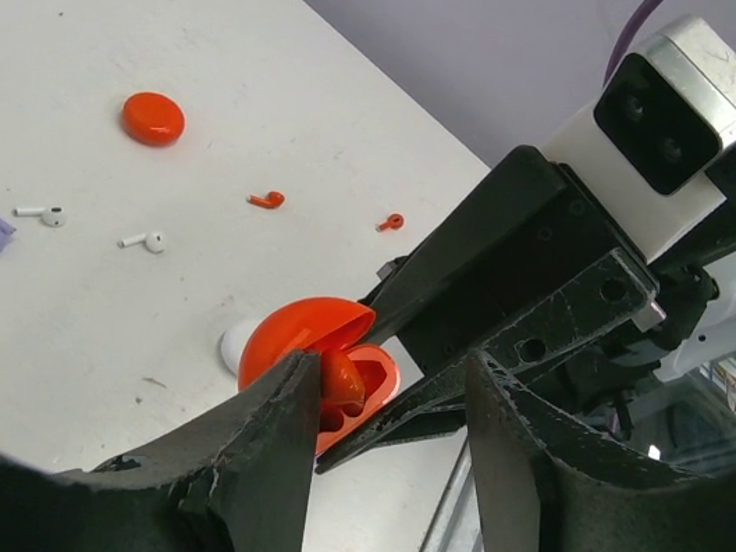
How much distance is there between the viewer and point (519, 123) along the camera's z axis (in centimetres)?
69.5

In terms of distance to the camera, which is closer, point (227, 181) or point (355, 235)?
point (227, 181)

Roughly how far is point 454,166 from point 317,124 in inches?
7.12

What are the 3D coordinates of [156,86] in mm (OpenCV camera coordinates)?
(-192, -172, 508)

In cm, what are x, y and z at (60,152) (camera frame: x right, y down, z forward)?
(-23.7, -9.5, 43.1)

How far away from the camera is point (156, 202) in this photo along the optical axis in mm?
450

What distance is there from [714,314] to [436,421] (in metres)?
0.206

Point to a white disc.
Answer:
[238,345]

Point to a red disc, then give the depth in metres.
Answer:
(153, 117), 0.466 metres

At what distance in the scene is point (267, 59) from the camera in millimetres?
601

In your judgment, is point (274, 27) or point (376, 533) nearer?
point (376, 533)

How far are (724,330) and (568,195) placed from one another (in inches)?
11.11

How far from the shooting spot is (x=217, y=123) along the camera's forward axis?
0.523m

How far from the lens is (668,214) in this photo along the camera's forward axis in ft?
0.608

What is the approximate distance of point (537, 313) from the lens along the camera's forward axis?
7.14 inches

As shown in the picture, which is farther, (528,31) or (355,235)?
(528,31)

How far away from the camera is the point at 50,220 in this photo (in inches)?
15.53

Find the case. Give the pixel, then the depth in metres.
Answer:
[290,333], 0.155 metres

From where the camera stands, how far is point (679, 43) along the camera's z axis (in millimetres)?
157

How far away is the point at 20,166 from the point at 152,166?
0.094m
